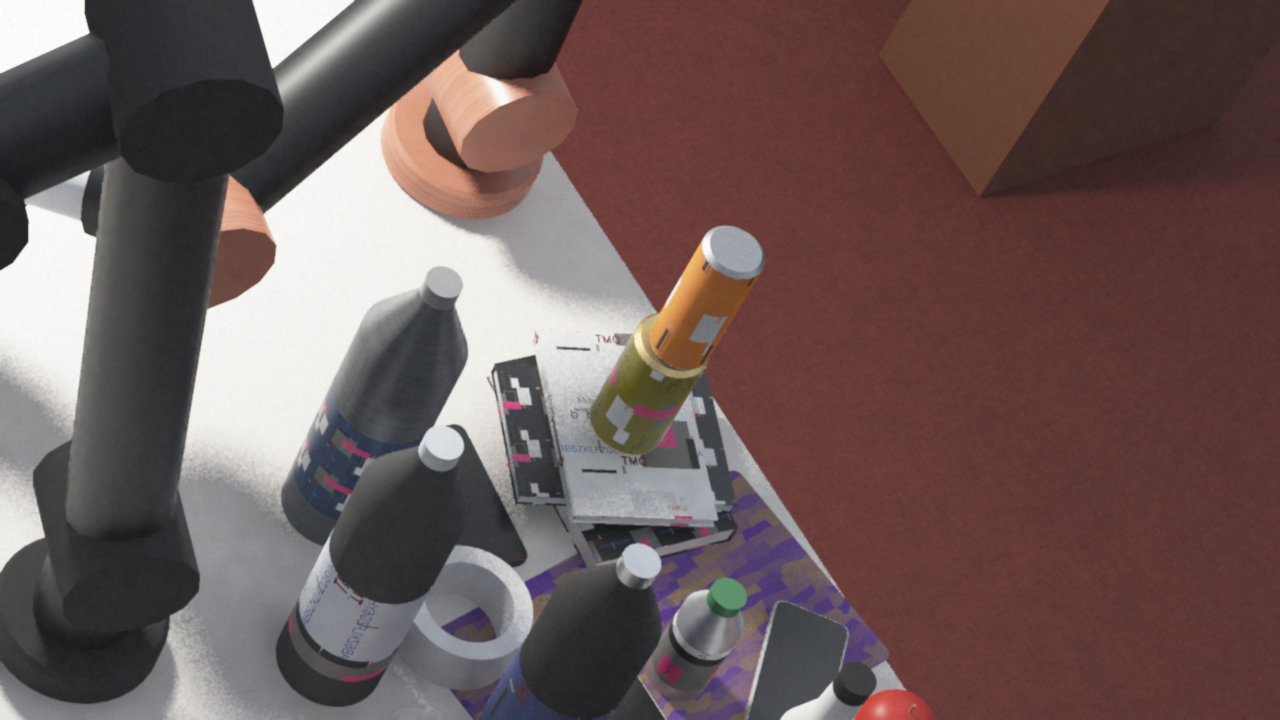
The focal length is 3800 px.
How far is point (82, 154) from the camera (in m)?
2.40
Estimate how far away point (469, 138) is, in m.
3.26
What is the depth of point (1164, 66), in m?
4.61
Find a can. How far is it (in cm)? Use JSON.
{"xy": [707, 297], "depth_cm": 303.9}
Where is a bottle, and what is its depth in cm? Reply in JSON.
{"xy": [378, 398], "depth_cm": 294.6}
